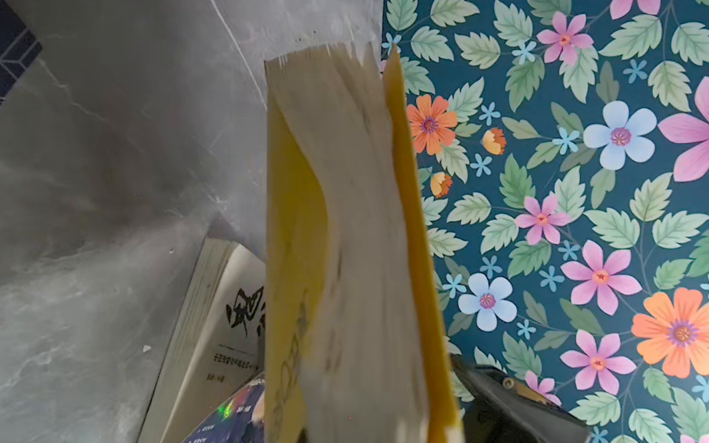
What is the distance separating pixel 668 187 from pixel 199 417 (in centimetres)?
63.2

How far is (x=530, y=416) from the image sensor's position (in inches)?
9.26

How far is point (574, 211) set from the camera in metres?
0.650

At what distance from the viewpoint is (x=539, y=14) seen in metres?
0.617

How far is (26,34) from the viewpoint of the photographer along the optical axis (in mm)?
171

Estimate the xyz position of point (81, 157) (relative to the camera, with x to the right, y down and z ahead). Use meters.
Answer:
(-0.127, -0.029, 0.209)

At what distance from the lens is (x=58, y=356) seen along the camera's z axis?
213 mm

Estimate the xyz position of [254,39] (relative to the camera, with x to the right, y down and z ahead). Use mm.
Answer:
(-76, -129, 331)

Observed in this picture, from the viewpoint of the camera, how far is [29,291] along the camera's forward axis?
19.6 centimetres

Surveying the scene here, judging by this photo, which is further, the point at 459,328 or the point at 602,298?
the point at 459,328

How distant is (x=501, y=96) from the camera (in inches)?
25.80

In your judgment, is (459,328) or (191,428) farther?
(459,328)

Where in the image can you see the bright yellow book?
[354,277]

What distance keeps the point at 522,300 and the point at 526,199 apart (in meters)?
0.149

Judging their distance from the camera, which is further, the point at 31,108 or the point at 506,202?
the point at 506,202

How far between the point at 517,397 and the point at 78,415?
0.724 ft

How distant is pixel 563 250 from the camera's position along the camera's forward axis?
0.665 metres

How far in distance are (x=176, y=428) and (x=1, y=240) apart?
0.479 ft
